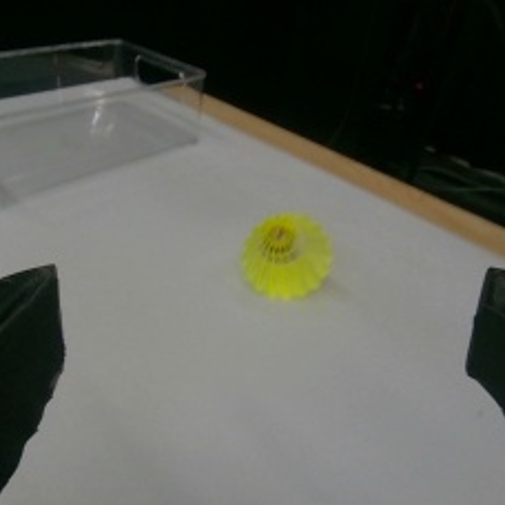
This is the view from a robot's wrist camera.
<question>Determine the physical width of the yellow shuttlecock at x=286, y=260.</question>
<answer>~6.3 cm</answer>
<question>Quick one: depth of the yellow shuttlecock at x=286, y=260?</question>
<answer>~35.6 cm</answer>
